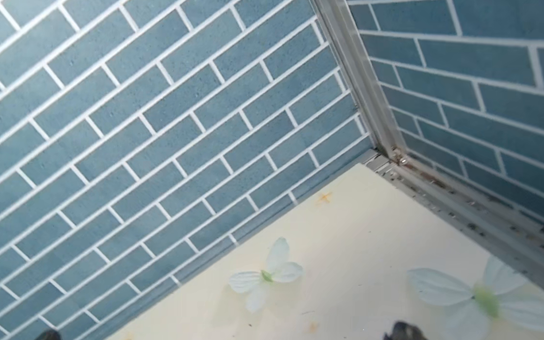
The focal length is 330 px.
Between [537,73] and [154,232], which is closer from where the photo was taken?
[537,73]

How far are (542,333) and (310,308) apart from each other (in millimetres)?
199

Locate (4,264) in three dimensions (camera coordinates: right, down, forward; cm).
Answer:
(-43.2, 14.4, 47.4)

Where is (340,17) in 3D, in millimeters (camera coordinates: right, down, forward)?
(94, -206, 484)

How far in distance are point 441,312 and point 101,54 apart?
47.8 cm

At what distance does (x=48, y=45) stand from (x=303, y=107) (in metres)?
0.379

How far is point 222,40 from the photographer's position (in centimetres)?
45.8

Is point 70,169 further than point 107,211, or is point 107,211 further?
point 107,211

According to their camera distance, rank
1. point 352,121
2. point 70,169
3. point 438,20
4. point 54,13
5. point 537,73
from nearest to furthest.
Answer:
1. point 537,73
2. point 438,20
3. point 54,13
4. point 70,169
5. point 352,121

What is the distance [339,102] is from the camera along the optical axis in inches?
21.73

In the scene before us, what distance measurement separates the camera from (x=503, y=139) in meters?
0.374

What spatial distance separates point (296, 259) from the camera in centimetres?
47.0

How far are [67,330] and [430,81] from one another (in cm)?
68.0

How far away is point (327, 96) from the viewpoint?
0.542m

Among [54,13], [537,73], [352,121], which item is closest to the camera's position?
[537,73]

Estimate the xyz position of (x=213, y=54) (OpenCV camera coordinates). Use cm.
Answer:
(-8.6, -15.6, 46.1)

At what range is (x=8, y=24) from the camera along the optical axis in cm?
36.3

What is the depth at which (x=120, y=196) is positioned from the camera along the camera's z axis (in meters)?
0.493

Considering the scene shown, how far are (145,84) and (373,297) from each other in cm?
38.0

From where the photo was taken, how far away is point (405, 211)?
1.462 feet

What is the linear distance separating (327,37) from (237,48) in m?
0.139

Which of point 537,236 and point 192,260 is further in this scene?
point 192,260

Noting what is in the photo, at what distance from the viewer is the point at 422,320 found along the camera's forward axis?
1.117ft
